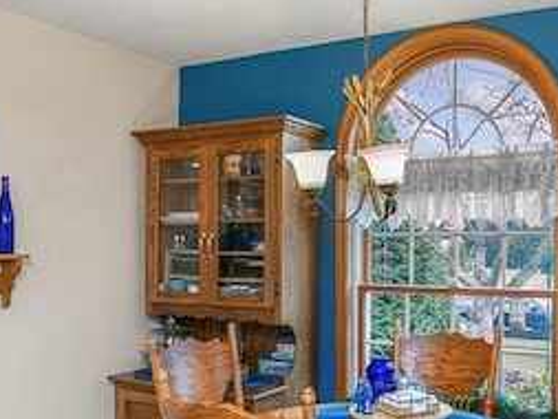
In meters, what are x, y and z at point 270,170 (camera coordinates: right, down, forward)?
(-0.03, -0.19, 3.58)

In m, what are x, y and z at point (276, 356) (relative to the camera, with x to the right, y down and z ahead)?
(0.00, 0.82, 3.79)

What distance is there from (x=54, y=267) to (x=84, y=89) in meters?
0.98

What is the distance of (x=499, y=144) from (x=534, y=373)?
3.72 ft

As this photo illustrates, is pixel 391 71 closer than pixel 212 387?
No

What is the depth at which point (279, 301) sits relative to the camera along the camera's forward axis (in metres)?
3.54

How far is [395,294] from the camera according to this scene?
11.9 ft

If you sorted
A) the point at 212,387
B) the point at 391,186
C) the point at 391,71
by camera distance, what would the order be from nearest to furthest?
1. the point at 391,186
2. the point at 212,387
3. the point at 391,71

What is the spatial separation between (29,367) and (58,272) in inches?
19.5

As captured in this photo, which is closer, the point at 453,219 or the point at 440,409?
the point at 440,409

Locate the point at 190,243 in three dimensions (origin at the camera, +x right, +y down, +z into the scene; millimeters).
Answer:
(-481, 203, 3981)

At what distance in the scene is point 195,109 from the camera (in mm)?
4422

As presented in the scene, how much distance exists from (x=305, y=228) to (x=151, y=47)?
138 centimetres

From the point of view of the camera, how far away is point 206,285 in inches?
150

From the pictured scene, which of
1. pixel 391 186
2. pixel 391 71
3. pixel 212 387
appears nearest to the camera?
pixel 391 186

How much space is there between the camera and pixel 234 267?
3.77 metres

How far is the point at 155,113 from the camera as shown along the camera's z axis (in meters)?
4.34

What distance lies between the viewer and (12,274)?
3.43 metres

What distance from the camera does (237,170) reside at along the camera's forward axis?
3761 mm

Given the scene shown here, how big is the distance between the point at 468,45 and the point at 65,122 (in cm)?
212

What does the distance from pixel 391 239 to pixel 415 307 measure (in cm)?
40

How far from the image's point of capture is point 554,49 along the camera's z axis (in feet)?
10.3

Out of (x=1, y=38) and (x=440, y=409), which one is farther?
(x=1, y=38)
